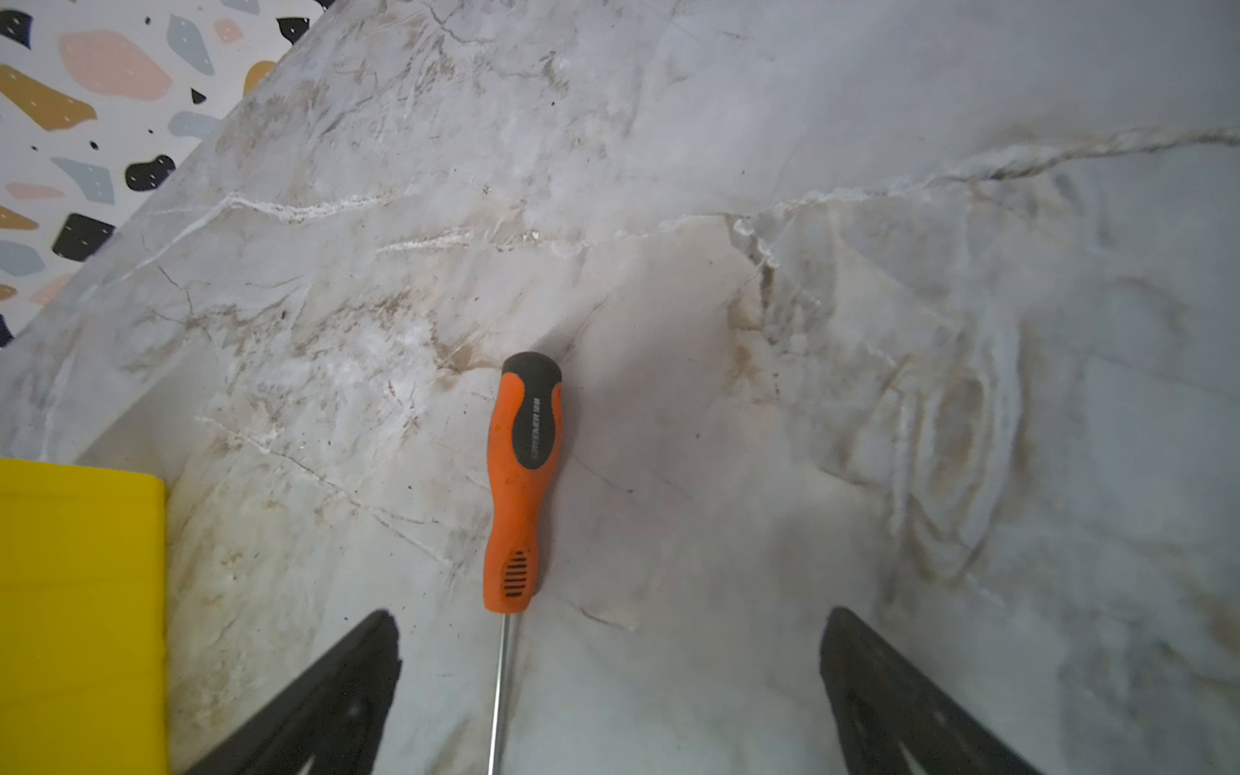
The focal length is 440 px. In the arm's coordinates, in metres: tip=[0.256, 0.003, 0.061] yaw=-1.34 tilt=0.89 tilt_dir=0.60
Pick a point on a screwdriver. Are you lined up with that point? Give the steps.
Screwdriver: pixel (527, 423)
Spot straight below the gripper: (669, 605)
Gap right in the image ~ -0.042 m
Gap up in the image ~ 0.054 m
Image right, in the arm's axes = (cos(yaw), sin(yaw)) = (cos(-1.34), sin(-1.34)) = (0.229, -0.973)
Image up, in the arm's axes = (-sin(yaw), cos(yaw)) = (0.973, 0.229)
Move = gap right * image right + gap up * image up = -0.042 * (0.229, -0.973) + 0.054 * (0.973, 0.229) = (0.043, 0.053) m
Target = tip + move = (0.256, 0.003) + (0.043, 0.053) = (0.299, 0.056) m
Distance to move = sqrt(0.043**2 + 0.053**2) = 0.068 m
Lined up (within 0.02 m)? 0.068 >= 0.02, so no
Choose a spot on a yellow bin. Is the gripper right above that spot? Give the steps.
Yellow bin: pixel (105, 698)
Spot straight below the gripper: (669, 605)
Gap right in the image ~ -0.253 m
Gap up in the image ~ -0.042 m
Image right, in the arm's axes = (cos(yaw), sin(yaw)) = (cos(-1.34), sin(-1.34)) = (0.229, -0.973)
Image up, in the arm's axes = (-sin(yaw), cos(yaw)) = (0.973, 0.229)
Move = gap right * image right + gap up * image up = -0.253 * (0.229, -0.973) + (-0.042) * (0.973, 0.229) = (-0.099, 0.237) m
Target = tip + move = (0.256, 0.003) + (-0.099, 0.237) = (0.157, 0.240) m
Distance to move = sqrt((-0.099)**2 + 0.237**2) = 0.257 m
Lined up (within 0.02 m)? 0.257 >= 0.02, so no
